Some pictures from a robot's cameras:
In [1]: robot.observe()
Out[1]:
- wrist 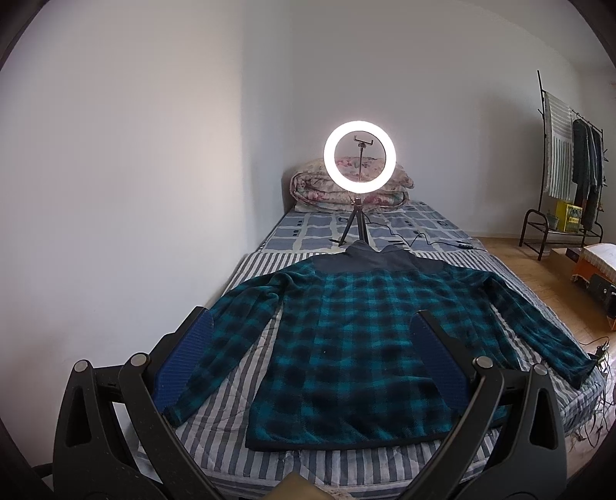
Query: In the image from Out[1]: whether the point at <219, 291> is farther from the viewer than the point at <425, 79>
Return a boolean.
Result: False
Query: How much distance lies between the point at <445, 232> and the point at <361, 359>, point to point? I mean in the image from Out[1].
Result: 93.8 centimetres
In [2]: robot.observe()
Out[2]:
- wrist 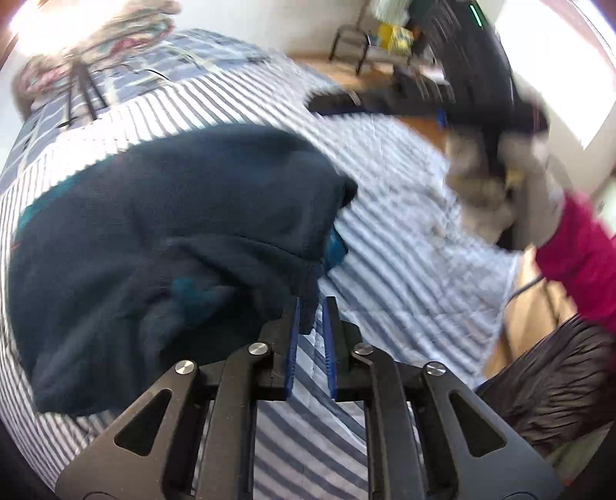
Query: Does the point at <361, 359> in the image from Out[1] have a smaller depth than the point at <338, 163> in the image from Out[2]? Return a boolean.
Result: False
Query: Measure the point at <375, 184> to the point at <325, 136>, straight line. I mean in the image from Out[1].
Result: 110.4 centimetres
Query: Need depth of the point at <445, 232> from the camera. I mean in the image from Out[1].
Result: 106.4 centimetres
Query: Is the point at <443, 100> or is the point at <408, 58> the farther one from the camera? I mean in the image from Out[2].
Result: The point at <408, 58>
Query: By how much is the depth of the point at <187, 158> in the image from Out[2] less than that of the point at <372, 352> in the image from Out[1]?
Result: 23.8 centimetres
